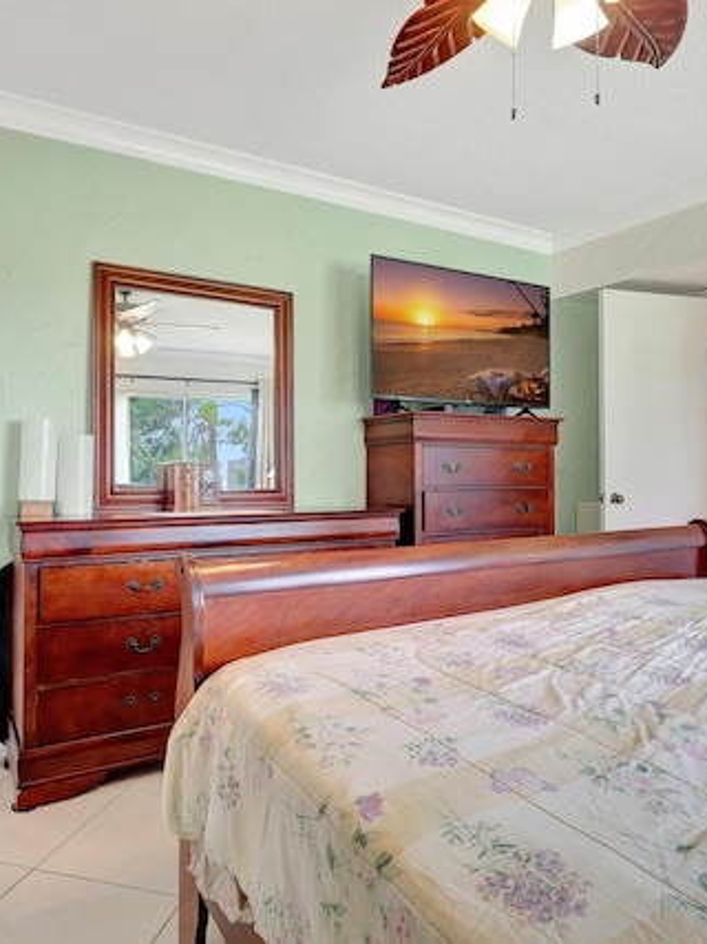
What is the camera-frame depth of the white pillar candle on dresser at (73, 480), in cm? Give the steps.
Edge pixels: (75, 433), (75, 518)
Physical size parallel to the image plane ≈ 31.7 cm
Size in pixels = 518 - 433 = 85 px
Focal length ≈ 670 px
Depth = focal length · physical size / size in pixels = 670 · 31.7 / 85 = 249.9 cm
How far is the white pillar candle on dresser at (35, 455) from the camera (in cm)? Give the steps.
Edge pixels: (38, 418), (36, 501)
Physical size parallel to the image plane ≈ 30.2 cm
Size in pixels = √((38 - 36)² + (501 - 418)²) = 83 px
Depth = focal length · physical size / size in pixels = 670 · 30.2 / 83 = 243.8 cm
